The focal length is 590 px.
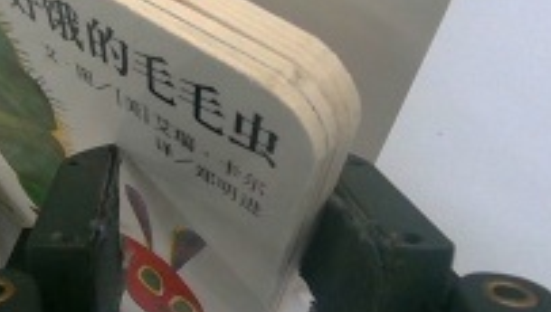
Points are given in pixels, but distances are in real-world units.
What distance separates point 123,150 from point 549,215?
6.89 inches

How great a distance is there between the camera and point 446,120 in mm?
241

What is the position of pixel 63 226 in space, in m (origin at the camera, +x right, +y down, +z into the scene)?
(-0.027, 0.009, 0.072)

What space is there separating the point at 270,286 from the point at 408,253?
26 millimetres

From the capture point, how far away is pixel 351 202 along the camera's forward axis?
0.085 meters

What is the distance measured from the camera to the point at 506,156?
0.769 ft

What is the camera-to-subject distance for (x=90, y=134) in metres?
0.092

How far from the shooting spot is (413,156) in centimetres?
22.9

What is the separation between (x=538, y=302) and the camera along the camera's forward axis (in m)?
0.073

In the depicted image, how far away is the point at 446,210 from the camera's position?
21.7 cm

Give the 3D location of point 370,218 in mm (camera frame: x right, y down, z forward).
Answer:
(12, 8, 81)

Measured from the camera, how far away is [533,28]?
278 millimetres

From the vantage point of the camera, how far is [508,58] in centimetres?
26.6

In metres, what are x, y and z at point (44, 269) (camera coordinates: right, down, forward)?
(-0.028, 0.014, 0.068)
